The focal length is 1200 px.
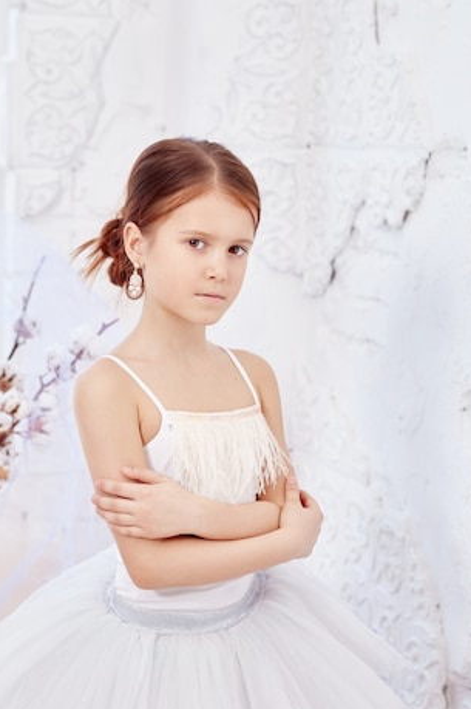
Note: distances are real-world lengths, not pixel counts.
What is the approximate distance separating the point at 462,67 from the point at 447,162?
0.46ft

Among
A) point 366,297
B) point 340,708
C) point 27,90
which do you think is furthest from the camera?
point 27,90

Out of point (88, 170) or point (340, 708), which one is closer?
point (340, 708)

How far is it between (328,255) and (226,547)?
868mm

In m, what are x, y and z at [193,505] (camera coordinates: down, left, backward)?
(0.19, 0.05, -1.48)

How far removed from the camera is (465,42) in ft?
5.59

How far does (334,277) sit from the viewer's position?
2228mm

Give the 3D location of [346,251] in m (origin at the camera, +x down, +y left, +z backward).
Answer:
(-0.18, -0.20, -2.16)

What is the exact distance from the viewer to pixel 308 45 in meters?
2.35

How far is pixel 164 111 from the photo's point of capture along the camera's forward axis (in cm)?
265

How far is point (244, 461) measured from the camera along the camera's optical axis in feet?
5.20

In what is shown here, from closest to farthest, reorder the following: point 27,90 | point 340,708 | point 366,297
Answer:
point 340,708 → point 366,297 → point 27,90

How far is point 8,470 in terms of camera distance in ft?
6.06

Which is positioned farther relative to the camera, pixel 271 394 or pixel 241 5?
pixel 241 5

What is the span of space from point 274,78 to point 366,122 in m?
0.38

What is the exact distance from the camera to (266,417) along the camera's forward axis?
5.58 ft

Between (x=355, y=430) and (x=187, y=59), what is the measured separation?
88 centimetres

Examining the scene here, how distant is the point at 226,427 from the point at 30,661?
0.39 meters

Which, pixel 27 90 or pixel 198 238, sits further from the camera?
pixel 27 90

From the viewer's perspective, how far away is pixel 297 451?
7.75ft

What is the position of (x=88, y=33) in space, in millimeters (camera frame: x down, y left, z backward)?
(-685, 313, -2578)

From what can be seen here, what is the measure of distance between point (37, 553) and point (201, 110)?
1001 millimetres

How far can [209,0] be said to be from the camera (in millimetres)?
2367
